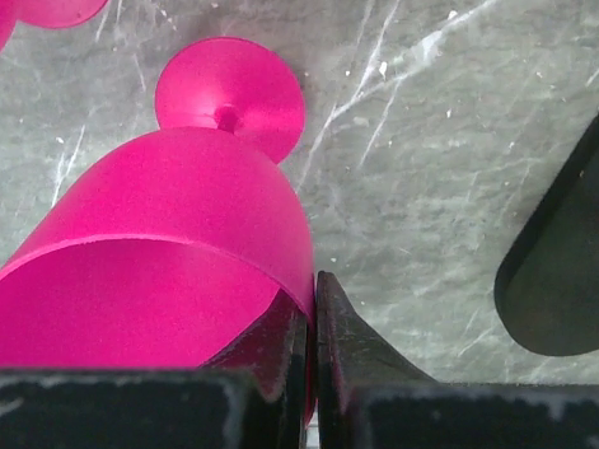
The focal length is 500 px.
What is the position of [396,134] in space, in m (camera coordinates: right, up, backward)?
(0.058, 0.054, -0.295)

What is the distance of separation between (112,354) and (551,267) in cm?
28.6

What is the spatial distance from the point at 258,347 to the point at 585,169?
0.275 meters

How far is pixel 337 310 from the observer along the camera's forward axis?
4.54 inches

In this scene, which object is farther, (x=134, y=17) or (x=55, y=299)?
(x=134, y=17)

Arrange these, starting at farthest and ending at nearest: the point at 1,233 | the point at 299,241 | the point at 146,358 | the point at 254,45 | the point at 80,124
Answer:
the point at 1,233 > the point at 80,124 > the point at 254,45 > the point at 146,358 > the point at 299,241

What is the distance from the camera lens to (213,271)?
0.598ft

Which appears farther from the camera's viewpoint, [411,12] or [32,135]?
[32,135]

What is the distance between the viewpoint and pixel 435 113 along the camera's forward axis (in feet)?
0.948

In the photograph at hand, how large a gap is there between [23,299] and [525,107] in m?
0.274

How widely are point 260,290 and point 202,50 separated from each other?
13.2 cm

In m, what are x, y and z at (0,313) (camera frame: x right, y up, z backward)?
(-0.073, -0.022, -0.125)

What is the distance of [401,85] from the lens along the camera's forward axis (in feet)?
0.920

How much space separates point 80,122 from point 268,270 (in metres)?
0.224

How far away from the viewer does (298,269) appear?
0.396 feet

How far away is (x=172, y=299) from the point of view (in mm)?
174

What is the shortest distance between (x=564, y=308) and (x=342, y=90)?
0.729ft

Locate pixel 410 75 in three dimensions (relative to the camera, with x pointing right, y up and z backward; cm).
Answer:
(6.3, 8.4, -27.8)

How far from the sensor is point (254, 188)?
0.131 m

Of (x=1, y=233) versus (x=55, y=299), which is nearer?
(x=55, y=299)

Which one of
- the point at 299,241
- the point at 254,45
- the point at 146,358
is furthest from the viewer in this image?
the point at 254,45

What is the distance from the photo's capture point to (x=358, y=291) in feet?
1.162

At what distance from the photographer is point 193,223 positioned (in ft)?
0.347
